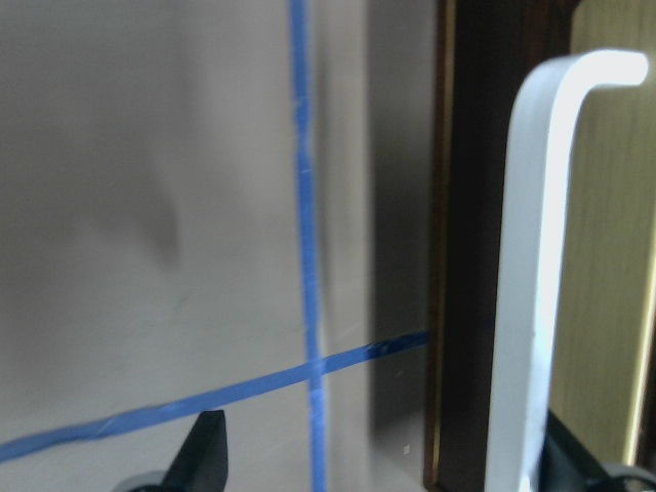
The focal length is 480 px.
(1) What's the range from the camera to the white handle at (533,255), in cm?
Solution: 12.6 cm.
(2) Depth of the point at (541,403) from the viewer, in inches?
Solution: 5.0 in.
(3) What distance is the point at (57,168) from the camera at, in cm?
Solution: 19.5 cm.
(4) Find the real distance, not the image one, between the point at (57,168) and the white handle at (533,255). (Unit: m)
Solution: 0.183 m.
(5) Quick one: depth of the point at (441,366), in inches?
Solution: 12.0 in.
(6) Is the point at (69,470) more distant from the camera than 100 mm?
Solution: Yes.
